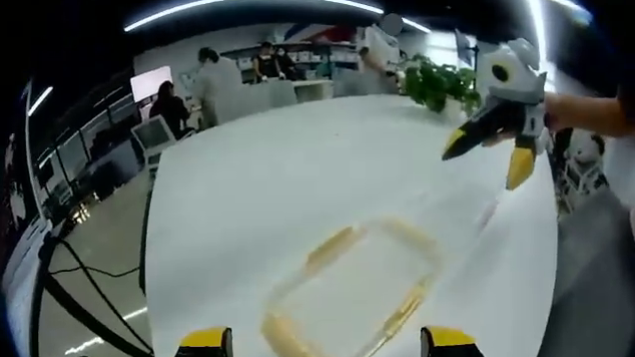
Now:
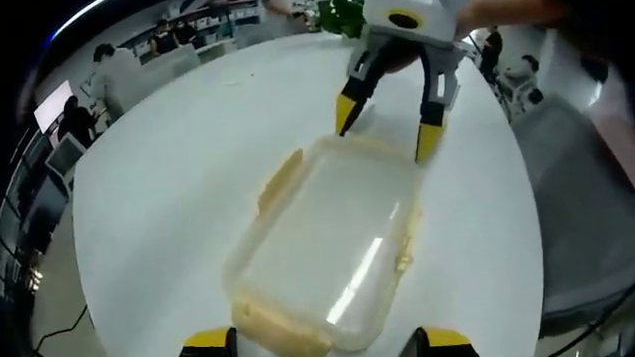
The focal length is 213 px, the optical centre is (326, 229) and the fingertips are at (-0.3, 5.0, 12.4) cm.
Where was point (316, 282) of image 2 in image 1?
[330, 321]
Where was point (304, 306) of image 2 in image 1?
[314, 334]
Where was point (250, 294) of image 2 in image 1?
[282, 315]
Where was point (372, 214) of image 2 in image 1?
[389, 289]
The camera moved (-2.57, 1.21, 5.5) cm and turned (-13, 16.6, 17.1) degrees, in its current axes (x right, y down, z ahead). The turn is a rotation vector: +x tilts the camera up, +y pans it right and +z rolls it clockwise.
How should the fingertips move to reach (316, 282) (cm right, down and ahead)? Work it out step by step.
Match in image 1: (330, 321)
Lens distortion: too large to triangulate
Estimated depth ≈ 13.6 cm
Right of the camera = (x - centre x) × depth / focal length = (316 - 326) × 13.6 / 213 = -0.6 cm
Down from the camera = (y - centre y) × depth / focal length = (282 - 229) × 13.6 / 213 = 3.4 cm
Offset = (right, down, depth) - fingertips = (-0.6, 3.4, 13.6) - (-0.3, 5.0, 12.4) = (-0.3, -1.6, 1.2) cm
If I closed now, would that point be between the fingertips? maybe
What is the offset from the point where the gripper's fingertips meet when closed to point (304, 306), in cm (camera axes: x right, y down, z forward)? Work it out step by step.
Match in image 1: (314, 334)
Lens distortion: too large to triangulate
Estimated depth ≈ 12.7 cm
Right of the camera ≈ -1.4 cm
Down from the camera ≈ 4.9 cm
Offset = (right, down, depth) - fingertips = (-1.4, 4.9, 12.7) - (-0.3, 5.0, 12.4) = (-1.1, -0.1, 0.3) cm
If I closed now, would that point be between the fingertips? yes
